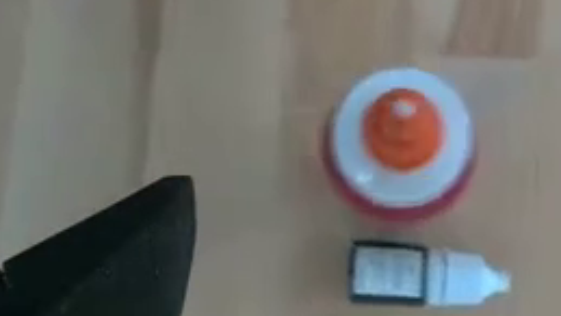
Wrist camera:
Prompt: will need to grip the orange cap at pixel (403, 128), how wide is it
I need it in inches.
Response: 0.6 inches

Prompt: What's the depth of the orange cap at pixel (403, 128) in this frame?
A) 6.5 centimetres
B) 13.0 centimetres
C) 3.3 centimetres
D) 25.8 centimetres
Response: B

